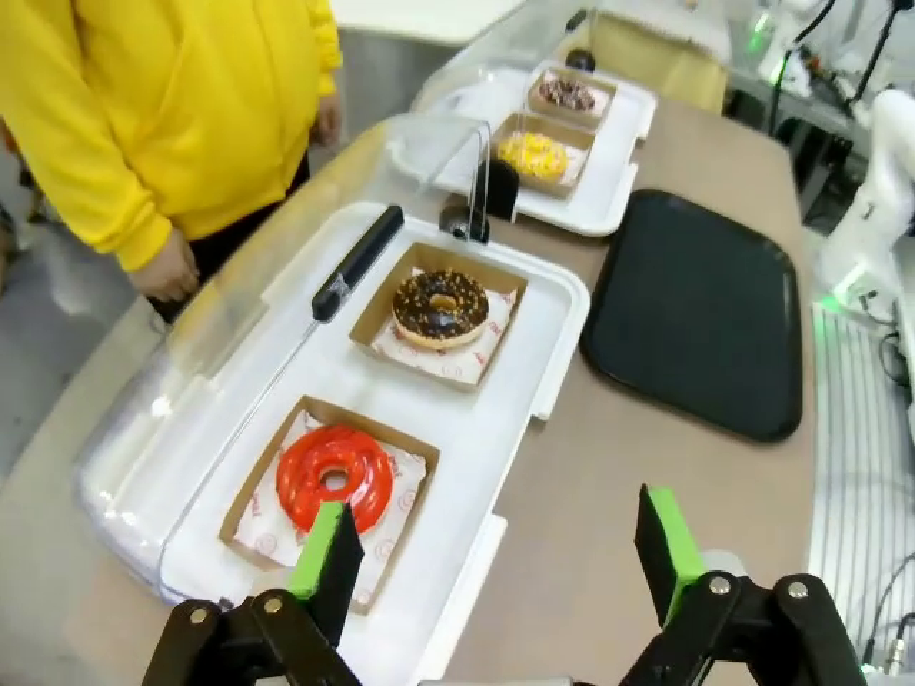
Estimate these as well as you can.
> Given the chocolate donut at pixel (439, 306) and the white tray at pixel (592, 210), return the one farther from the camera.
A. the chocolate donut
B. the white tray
B
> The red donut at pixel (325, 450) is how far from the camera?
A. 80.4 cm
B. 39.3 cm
B
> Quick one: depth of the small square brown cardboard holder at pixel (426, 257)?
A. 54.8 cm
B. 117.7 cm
A
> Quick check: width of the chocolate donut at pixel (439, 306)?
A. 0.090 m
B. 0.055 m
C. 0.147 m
A
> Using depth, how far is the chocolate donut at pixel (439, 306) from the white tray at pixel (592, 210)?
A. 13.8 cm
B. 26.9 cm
B
